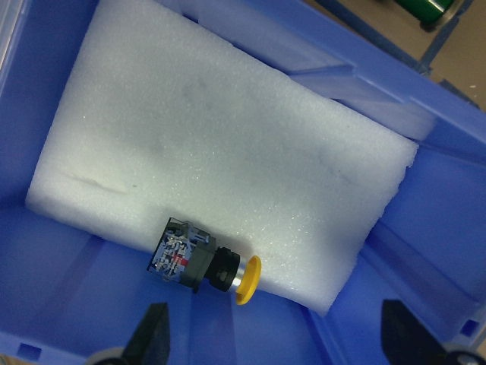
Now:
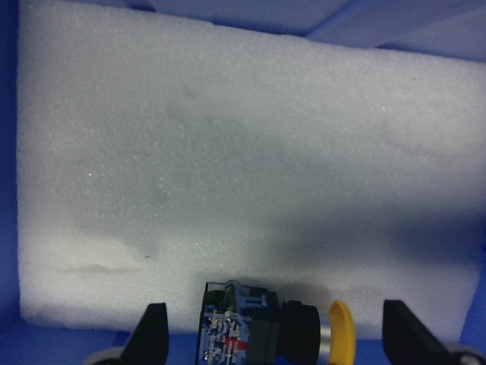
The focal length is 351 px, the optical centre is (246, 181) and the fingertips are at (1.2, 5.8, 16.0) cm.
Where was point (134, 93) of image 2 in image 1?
[165, 72]
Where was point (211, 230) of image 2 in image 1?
[185, 182]
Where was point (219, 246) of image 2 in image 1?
[186, 195]
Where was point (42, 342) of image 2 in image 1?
[34, 226]
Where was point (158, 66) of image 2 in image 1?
[187, 59]
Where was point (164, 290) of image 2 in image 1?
[138, 213]
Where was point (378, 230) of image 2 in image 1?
[296, 217]
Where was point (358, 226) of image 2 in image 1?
[283, 211]
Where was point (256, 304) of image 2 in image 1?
[201, 239]
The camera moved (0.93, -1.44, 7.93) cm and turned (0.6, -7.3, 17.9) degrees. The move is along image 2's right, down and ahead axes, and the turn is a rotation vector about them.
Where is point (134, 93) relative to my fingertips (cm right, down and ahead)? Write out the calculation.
Match in image 1: (165, 72)
Lens distortion: small
With the camera's turn undone = (165, 72) rotated by (-0.6, 7.3, -17.9) degrees = (183, 101)
Disparity in x = 183 − 134 = 49 px
Pixels from centre = 183 − 246 = -63 px
Depth = (focal length × move right − pixels from centre × move ahead) / disparity = (351 × 0.93 − (-63) × 7.93) / 49 = (326.43 − (-499.59)) / 49 = 826.02 / 49 = 16.9 cm
Right of the camera = (x − centre x) × depth / focal length = (134 − 246) × 16.9 / 351 = -5.4 cm
Down from the camera = (y − centre y) × depth / focal length = (93 − 181) × 16.9 / 351 = -4.2 cm
Offset = (right, down, depth) − fingertips = (-5.4, -4.2, 16.9) − (1.2, 5.8, 16.0) = (-6.6, -10.0, 0.9) cm
Between the fingers? no
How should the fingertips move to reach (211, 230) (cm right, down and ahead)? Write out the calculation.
Match in image 1: (185, 182)
Lens distortion: small
With the camera's turn undone = (185, 182) rotated by (-0.6, 7.3, -17.9) degrees = (233, 197)
Disparity in y = 197 − 230 = -33 px
Pixels from centre = 197 − 181 = 16 px
Depth = (focal length × move down − pixels from centre × move ahead) / disparity = (351 × (-1.44) − 16 × 7.93) / (-33) = (-505.44 − 126.88) / (-33) = -632.32 / (-33) = 19.2 cm
Right of the camera = (x − centre x) × depth / focal length = (211 − 246) × 19.2 / 351 = -1.9 cm
Down from the camera = (y − centre y) × depth / focal length = (230 − 181) × 19.2 / 351 = 2.7 cm
Offset = (right, down, depth) − fingertips = (-1.9, 2.7, 19.2) − (1.2, 5.8, 16.0) = (-3.1, -3.1, 3.2) cm
Between the fingers? no
